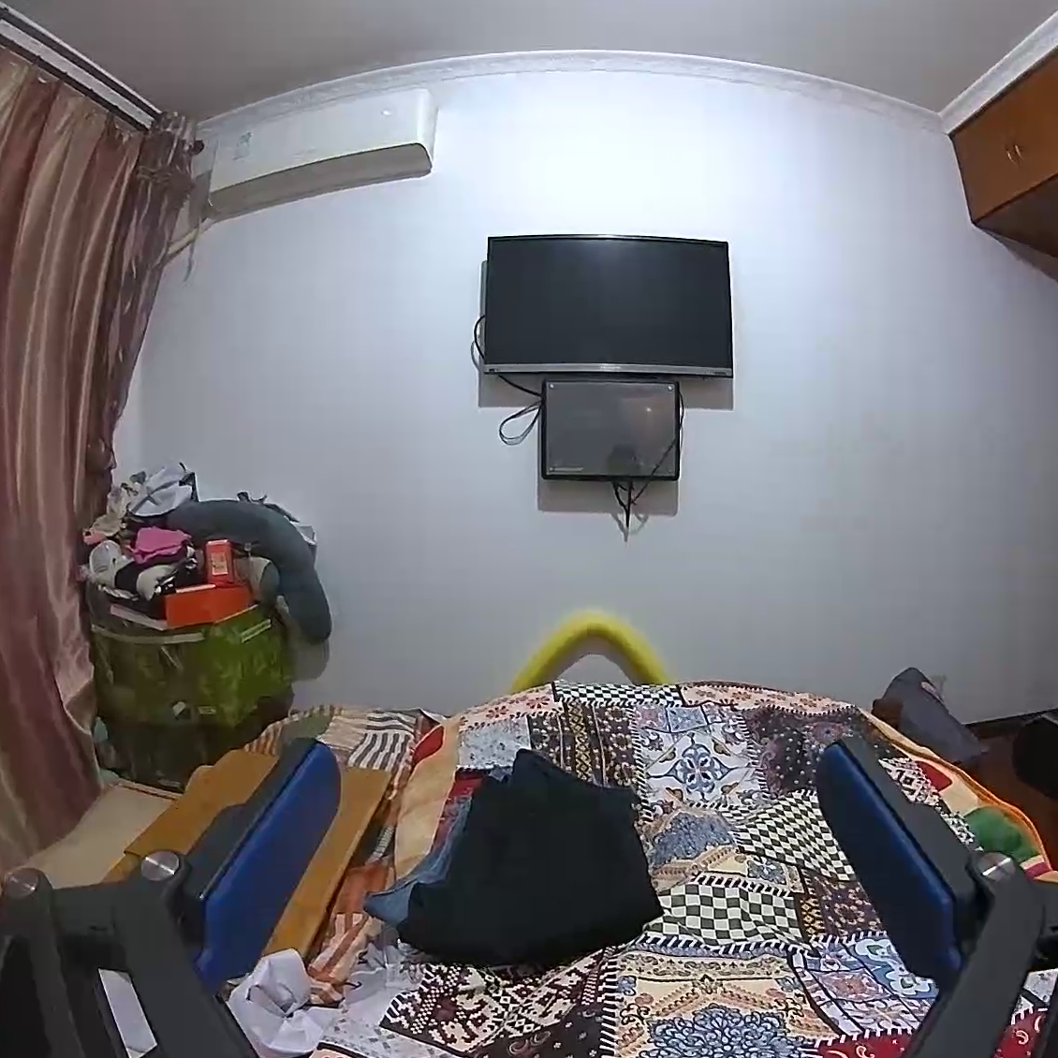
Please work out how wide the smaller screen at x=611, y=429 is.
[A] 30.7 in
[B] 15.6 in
[B] 15.6 in
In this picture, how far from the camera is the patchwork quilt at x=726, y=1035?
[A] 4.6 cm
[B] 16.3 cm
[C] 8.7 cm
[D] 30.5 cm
[D] 30.5 cm
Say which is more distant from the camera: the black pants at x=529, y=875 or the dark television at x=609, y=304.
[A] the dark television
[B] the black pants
[A] the dark television
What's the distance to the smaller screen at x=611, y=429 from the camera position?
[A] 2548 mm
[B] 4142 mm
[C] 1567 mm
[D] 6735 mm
[C] 1567 mm
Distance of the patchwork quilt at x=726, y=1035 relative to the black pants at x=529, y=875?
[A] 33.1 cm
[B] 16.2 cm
[A] 33.1 cm
